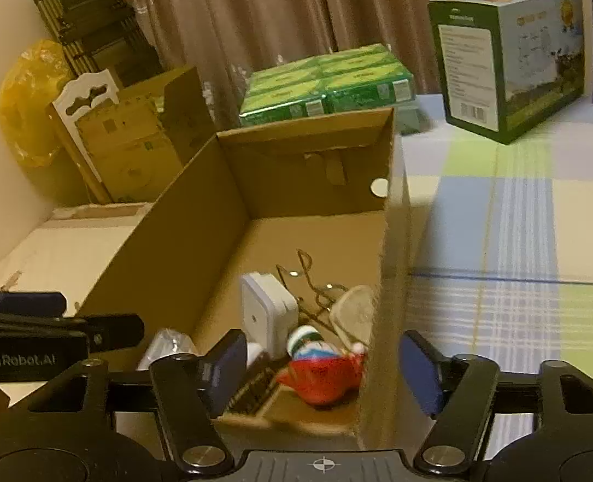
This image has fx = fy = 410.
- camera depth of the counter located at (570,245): 35 cm
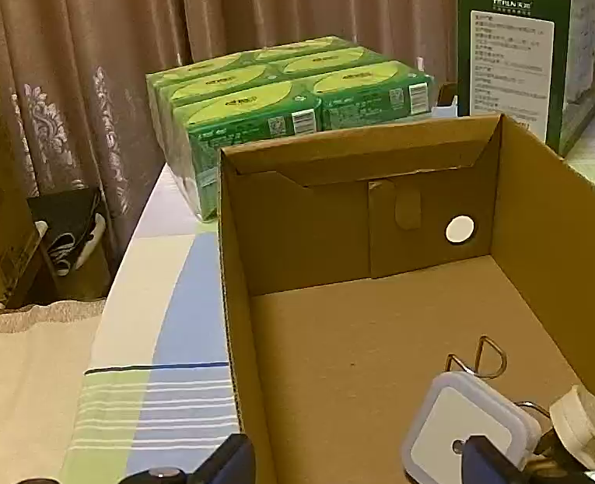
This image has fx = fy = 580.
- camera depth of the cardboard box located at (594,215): 30 cm
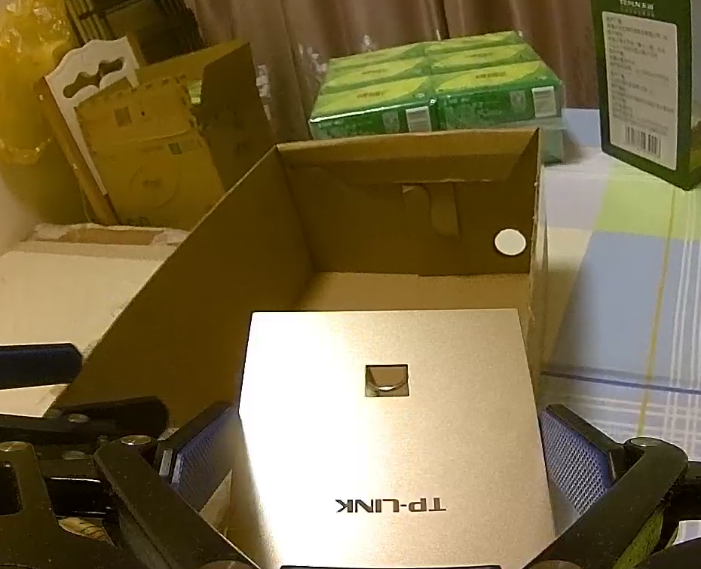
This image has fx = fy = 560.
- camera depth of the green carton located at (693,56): 40 cm
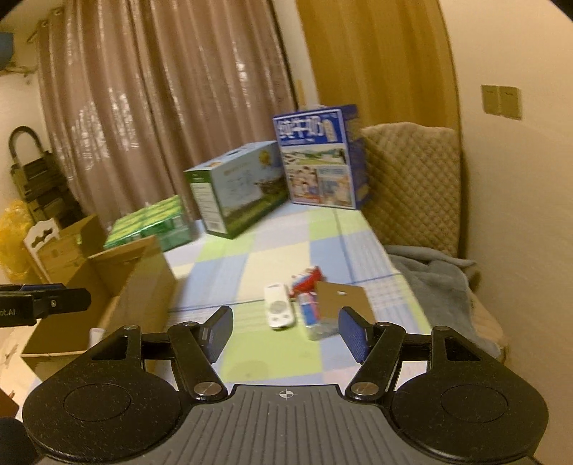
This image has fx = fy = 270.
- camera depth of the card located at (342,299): 40 cm
